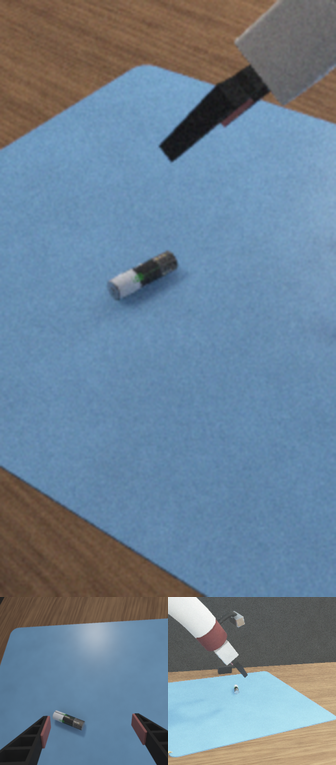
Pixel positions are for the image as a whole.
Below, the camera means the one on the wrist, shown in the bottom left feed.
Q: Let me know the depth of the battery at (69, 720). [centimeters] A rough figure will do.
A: 22 centimeters
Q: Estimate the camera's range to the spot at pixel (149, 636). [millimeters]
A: 259 millimeters
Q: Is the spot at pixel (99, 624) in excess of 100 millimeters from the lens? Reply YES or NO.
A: YES
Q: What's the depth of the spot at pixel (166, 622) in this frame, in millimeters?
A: 263 millimeters
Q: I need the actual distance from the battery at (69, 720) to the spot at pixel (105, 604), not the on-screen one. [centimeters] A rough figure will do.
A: 25 centimeters
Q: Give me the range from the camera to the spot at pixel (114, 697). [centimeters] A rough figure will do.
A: 23 centimeters
